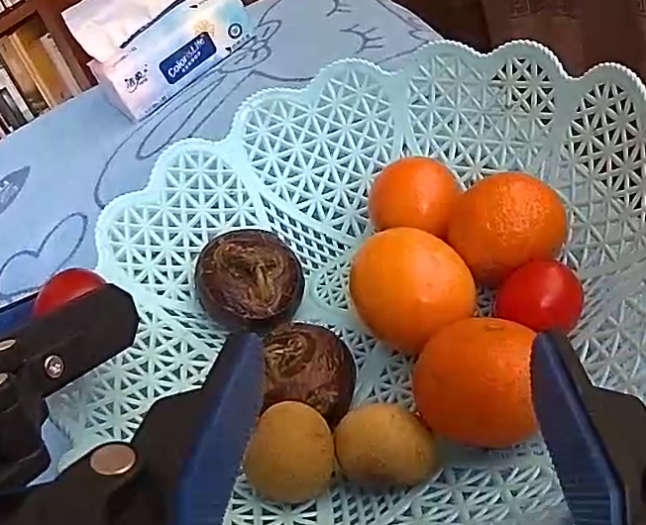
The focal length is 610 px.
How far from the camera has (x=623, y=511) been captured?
68mm

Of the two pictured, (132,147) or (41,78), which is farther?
(41,78)

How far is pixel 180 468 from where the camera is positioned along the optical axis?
0.273 feet

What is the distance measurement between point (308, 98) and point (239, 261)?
0.084 m

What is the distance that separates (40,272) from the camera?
33.9 centimetres

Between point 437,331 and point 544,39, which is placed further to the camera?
point 544,39

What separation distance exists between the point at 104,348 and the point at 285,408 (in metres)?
0.051

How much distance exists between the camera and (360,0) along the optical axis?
465 mm

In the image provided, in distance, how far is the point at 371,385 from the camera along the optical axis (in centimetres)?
19.4

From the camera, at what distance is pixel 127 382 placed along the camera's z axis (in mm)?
192

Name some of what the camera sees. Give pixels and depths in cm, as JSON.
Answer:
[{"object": "smaller tomato", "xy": [538, 295], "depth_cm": 16.8}]

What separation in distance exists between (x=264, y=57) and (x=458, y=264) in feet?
1.012

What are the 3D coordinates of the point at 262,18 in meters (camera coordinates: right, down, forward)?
(-0.056, -0.210, 0.498)

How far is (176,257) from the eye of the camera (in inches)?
9.34

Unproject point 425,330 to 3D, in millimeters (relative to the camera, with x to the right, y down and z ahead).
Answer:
(29, 20, 174)

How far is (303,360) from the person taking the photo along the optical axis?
0.182 metres

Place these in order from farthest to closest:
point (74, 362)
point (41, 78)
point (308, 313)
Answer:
point (41, 78) > point (308, 313) > point (74, 362)

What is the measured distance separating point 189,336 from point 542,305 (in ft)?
0.409
